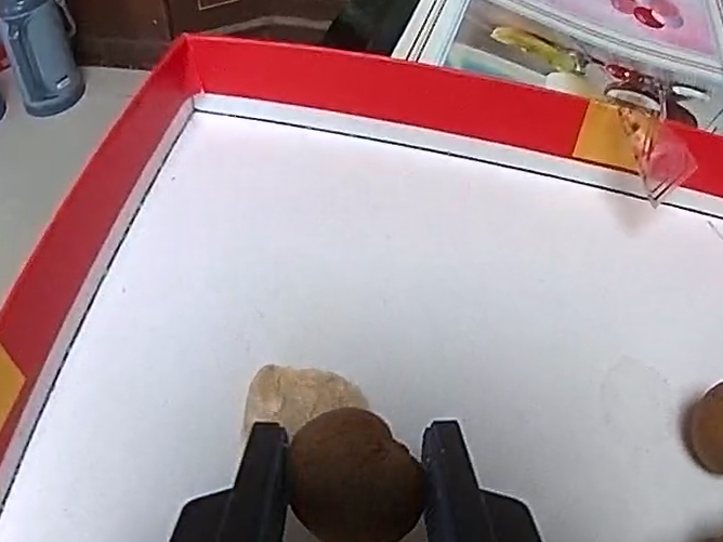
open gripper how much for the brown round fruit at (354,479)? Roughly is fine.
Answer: 26 mm
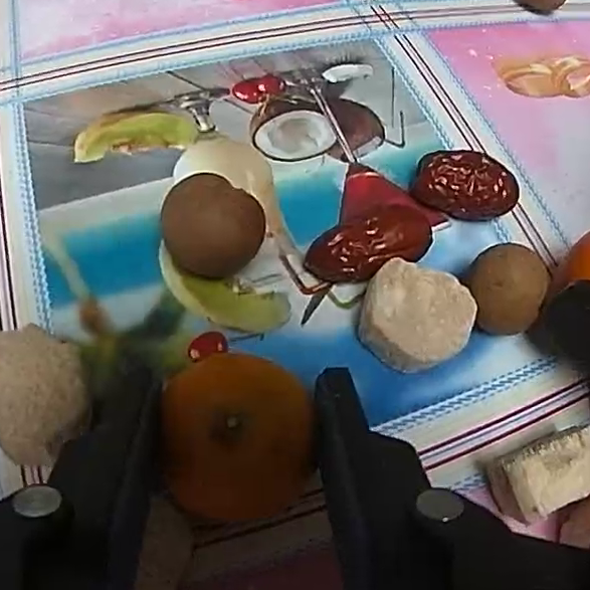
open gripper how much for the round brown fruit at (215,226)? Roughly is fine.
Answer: 25 mm
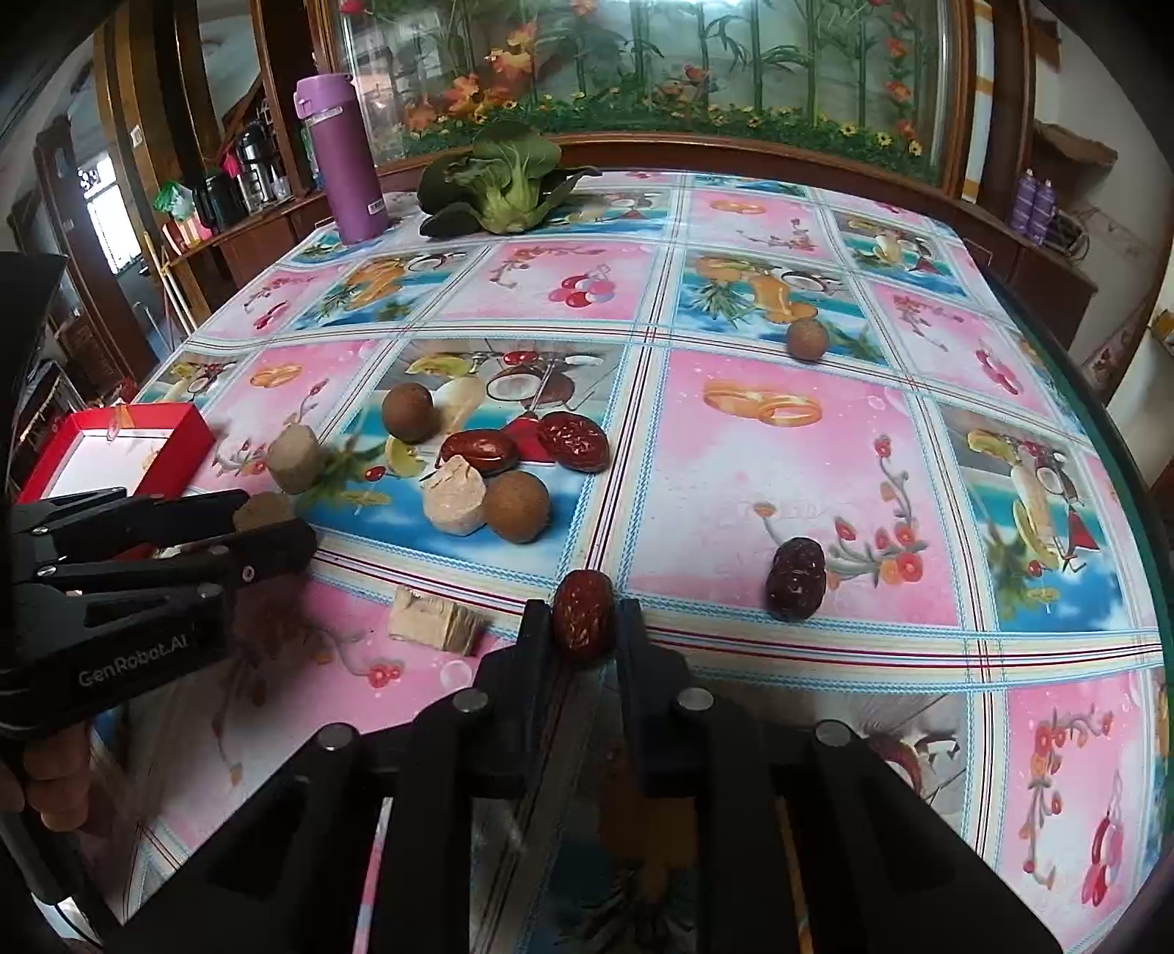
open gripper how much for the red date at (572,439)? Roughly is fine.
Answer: 20 mm
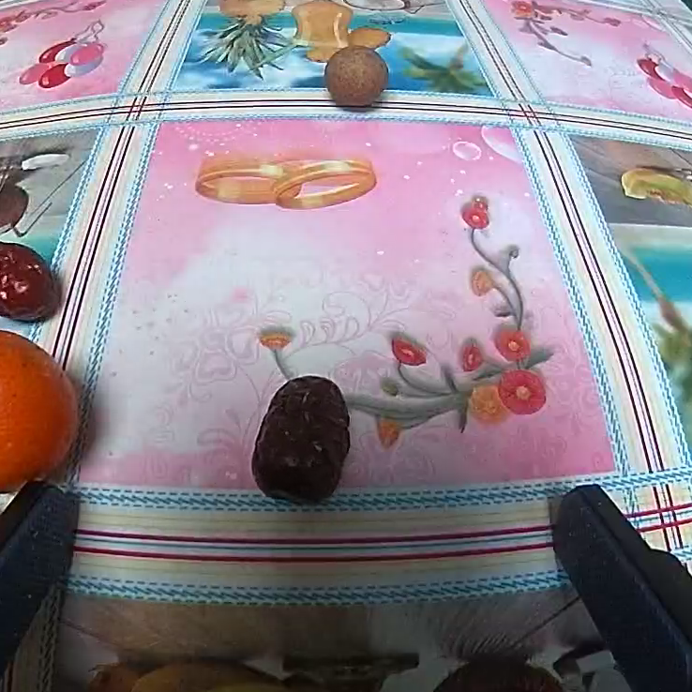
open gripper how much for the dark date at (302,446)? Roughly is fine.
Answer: 18 mm
